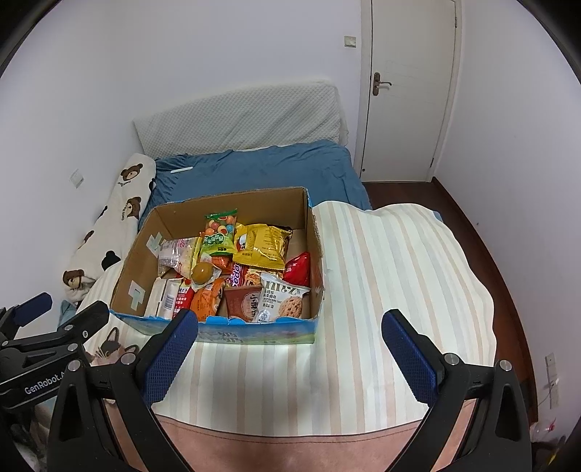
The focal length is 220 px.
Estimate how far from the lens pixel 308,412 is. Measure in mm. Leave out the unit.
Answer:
231
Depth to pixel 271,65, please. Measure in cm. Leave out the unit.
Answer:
104.2
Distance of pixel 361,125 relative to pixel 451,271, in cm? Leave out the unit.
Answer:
140.6
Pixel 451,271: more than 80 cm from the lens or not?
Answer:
No.
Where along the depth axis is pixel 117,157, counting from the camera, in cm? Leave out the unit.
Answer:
101.8
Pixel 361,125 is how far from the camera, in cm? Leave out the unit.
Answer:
138.8
